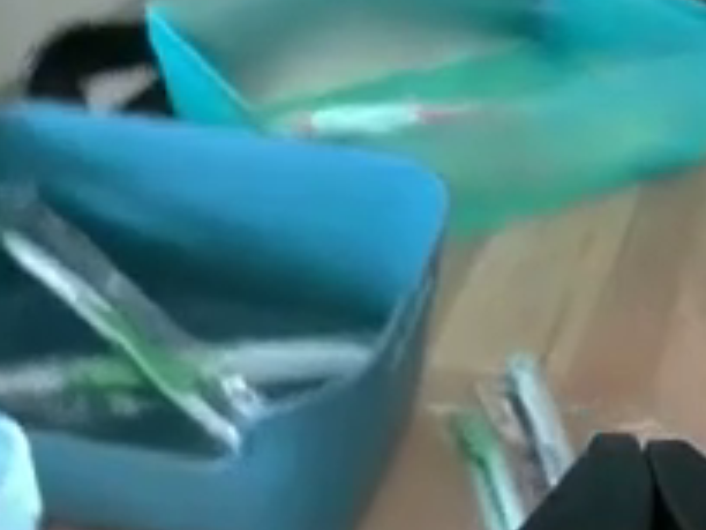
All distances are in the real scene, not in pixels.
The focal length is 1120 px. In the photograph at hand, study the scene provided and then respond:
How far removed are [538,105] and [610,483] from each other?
42.6 centimetres

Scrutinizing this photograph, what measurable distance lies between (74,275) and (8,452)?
0.397ft

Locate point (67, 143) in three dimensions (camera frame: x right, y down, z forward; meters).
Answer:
(-0.106, -0.046, 0.456)

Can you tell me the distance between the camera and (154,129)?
1.451 ft

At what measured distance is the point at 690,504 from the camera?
85mm

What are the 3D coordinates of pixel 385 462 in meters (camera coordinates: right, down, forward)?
(0.012, 0.066, 0.375)

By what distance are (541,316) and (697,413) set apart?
8.3 centimetres

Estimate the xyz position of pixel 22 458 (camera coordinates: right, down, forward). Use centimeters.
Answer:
(-8.6, 5.2, 31.5)

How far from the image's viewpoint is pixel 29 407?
0.40 meters

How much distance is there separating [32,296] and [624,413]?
9.41 inches

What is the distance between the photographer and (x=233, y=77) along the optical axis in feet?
2.02

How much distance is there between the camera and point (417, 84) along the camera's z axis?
650 mm

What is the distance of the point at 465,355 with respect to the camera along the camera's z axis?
17.49 inches

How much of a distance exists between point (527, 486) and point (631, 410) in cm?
6.3

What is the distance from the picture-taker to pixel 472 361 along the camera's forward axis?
1.450 feet

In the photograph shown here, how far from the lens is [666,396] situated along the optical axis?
1.368 feet

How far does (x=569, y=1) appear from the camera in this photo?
2.188 feet

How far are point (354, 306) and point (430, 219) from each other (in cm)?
5.9
